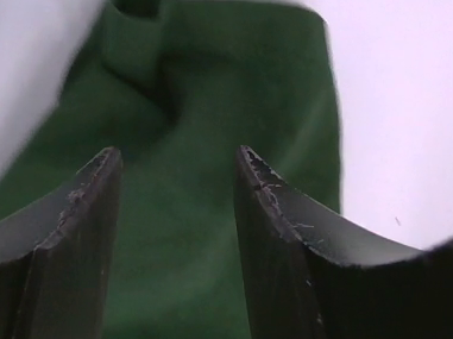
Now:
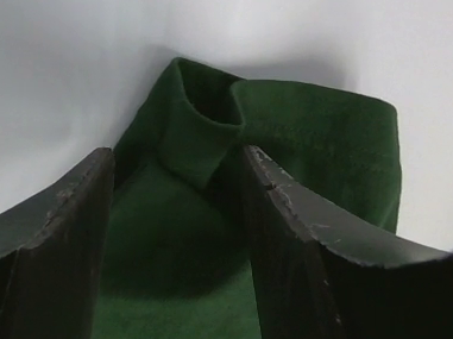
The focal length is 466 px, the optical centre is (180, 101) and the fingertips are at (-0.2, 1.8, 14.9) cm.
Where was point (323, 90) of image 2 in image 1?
[253, 4]
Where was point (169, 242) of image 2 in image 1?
[113, 126]
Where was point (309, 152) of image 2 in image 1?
[242, 55]
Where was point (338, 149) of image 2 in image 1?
[267, 52]
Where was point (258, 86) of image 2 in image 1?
out of view
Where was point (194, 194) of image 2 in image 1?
[132, 89]
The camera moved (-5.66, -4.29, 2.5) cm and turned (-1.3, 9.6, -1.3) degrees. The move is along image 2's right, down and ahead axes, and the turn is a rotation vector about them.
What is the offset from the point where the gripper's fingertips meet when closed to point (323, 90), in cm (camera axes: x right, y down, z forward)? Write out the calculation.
Match in image 1: (253, 4)
Lens distortion: small
Without the rotation = (253, 4) rotated by (1.3, -9.6, 1.3) degrees = (177, -5)
Disparity in x = 177 - 323 = -146 px
Pixels from centre = 177 - 180 = -3 px
Depth = (focal length × move right - pixels from centre × move ahead) / disparity = (466 × (-5.66) - (-3) × 2.5) / (-146) = (-2637.56 - (-7.5)) / (-146) = -2630.06 / (-146) = 18.0 cm
Right of the camera = (x - centre x) × depth / focal length = (323 - 180) × 18.0 / 466 = 5.5 cm
Down from the camera = (y - centre y) × depth / focal length = (90 - 101) × 18.0 / 466 = -0.4 cm
Offset = (right, down, depth) - fingertips = (5.5, -0.4, 18.0) - (-0.2, 1.8, 14.9) = (5.7, -2.2, 3.1) cm
Between the fingers? no
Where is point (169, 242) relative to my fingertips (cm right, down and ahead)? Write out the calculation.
Match in image 1: (113, 126)
Lens distortion: small
Without the rotation = (113, 126) rotated by (1.3, -9.6, 1.3) degrees = (30, 114)
Disparity in x = 30 - 169 = -139 px
Pixels from centre = 30 - 180 = -150 px
Depth = (focal length × move right - pixels from centre × move ahead) / disparity = (466 × (-5.66) - (-150) × 2.5) / (-139) = (-2637.56 - (-375)) / (-139) = -2262.56 / (-139) = 16.3 cm
Right of the camera = (x - centre x) × depth / focal length = (169 - 180) × 16.3 / 466 = -0.4 cm
Down from the camera = (y - centre y) × depth / focal length = (242 - 101) × 16.3 / 466 = 4.9 cm
Offset = (right, down, depth) - fingertips = (-0.4, 4.9, 16.3) - (-0.2, 1.8, 14.9) = (-0.2, 3.1, 1.4) cm
Between the fingers? no
